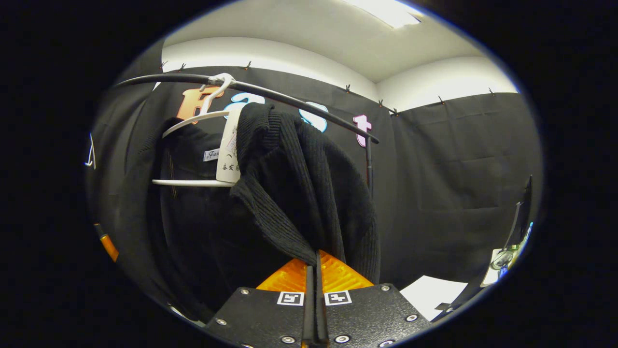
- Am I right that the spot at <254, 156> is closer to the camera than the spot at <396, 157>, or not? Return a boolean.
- true
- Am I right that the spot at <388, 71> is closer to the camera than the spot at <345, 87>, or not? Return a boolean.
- false
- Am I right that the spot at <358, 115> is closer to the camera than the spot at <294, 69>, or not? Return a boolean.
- true
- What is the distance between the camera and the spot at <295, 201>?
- ~0.137 m
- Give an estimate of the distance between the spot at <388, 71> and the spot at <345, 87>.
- ~1.509 m
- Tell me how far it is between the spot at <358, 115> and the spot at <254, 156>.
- ~1.147 m
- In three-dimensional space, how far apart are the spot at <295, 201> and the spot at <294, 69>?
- ~1.875 m
